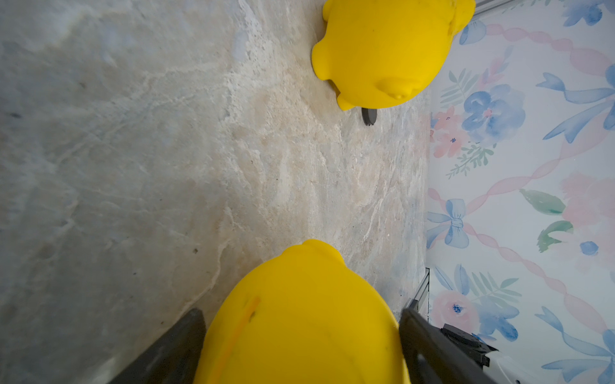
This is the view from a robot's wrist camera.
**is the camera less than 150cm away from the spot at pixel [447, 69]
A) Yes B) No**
A)

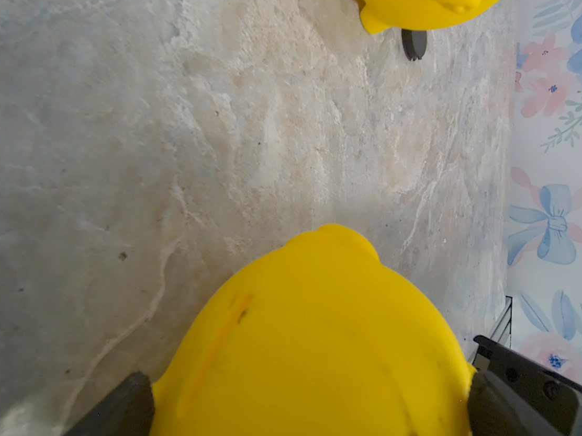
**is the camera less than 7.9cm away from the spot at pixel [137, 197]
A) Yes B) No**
B)

